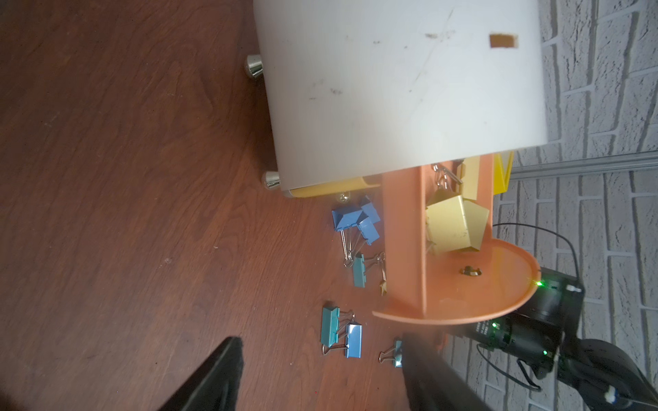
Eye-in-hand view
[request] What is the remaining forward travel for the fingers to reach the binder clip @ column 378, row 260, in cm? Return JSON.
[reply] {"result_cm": 30.6}
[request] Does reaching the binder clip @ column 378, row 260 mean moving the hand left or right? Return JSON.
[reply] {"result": "right"}
